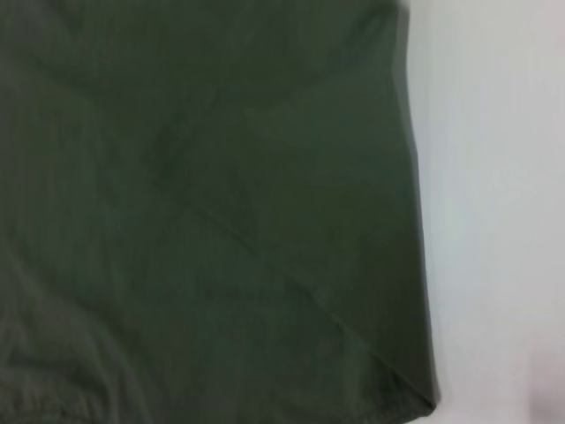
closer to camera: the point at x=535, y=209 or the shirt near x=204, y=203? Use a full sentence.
For the point at x=535, y=209 versus the shirt near x=204, y=203, closer to the camera is the point at x=535, y=209.
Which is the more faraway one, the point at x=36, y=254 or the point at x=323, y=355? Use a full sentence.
Seen from the camera, of the point at x=36, y=254 and the point at x=323, y=355 the further one is the point at x=36, y=254.
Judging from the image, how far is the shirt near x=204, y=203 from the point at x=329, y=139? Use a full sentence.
From the shirt near x=204, y=203 to the point at x=329, y=139 it is 84 mm.
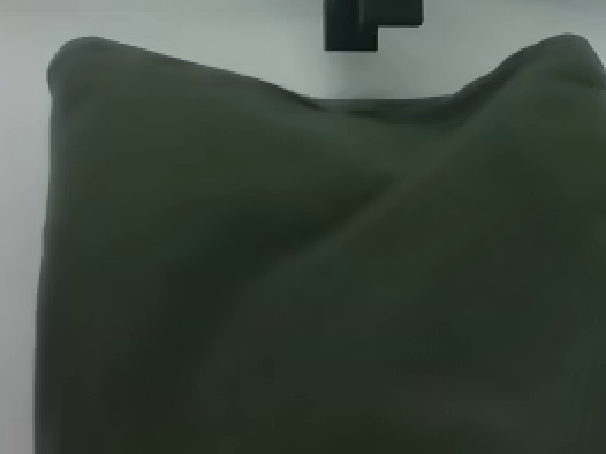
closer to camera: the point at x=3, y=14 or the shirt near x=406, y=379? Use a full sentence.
For the point at x=3, y=14 versus the shirt near x=406, y=379, closer to the camera is the shirt near x=406, y=379.
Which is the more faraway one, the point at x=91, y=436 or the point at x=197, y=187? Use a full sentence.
Seen from the camera, of the point at x=91, y=436 and the point at x=197, y=187 the further one is the point at x=197, y=187.
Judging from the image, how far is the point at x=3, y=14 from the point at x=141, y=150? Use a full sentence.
From the point at x=3, y=14 to the point at x=141, y=150 it is 141 mm.
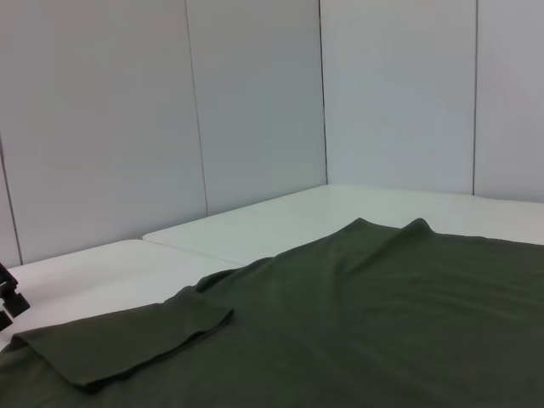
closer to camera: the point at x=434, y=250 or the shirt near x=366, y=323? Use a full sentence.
For the point at x=434, y=250 versus the shirt near x=366, y=323, closer to the camera is the shirt near x=366, y=323.
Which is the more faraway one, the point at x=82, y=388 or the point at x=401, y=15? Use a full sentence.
Seen from the camera, of the point at x=82, y=388 and the point at x=401, y=15 the further one is the point at x=401, y=15.
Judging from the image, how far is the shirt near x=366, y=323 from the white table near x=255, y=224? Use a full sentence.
From the shirt near x=366, y=323 to the white table near x=255, y=224 it is 519 mm.
